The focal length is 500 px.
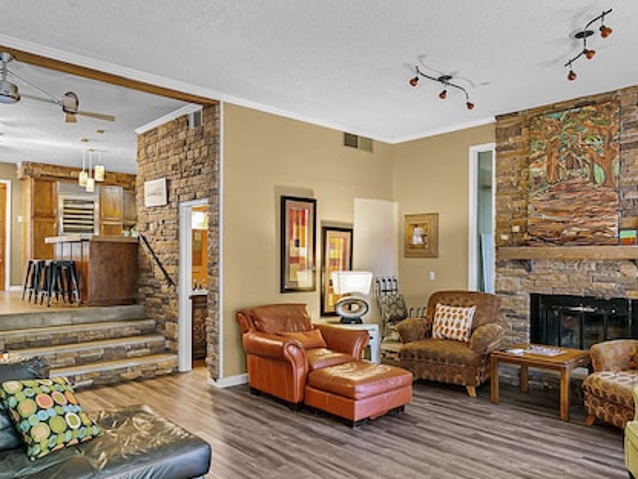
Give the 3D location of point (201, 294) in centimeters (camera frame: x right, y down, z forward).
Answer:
(-152, 71, 641)

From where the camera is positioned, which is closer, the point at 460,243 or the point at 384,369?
the point at 384,369

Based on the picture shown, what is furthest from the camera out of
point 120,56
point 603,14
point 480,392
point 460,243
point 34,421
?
point 460,243

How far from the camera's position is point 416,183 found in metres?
7.10

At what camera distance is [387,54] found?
438 centimetres

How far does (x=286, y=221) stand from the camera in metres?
6.03

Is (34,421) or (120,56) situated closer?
(34,421)

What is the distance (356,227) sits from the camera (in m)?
6.90

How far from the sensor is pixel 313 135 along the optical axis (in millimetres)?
6459

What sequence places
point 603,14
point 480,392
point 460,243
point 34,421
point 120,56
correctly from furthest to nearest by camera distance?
1. point 460,243
2. point 480,392
3. point 120,56
4. point 603,14
5. point 34,421

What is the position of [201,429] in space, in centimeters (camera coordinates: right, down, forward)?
(-98, 159, 409)

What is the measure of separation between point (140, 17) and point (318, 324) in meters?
3.59

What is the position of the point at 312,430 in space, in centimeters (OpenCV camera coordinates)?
(-6, 159, 407)

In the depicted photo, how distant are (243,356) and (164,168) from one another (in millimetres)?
2758

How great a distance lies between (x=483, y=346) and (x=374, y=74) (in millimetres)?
2933

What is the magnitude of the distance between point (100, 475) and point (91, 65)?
3.68 m

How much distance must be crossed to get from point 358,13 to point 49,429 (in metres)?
3.25

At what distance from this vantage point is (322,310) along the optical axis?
6515mm

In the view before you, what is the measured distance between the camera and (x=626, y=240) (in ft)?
16.6

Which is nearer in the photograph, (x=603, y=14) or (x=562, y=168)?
(x=603, y=14)

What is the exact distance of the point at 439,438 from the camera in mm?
3903

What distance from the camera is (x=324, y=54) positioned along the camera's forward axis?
440cm

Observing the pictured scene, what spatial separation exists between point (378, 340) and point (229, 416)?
7.22ft
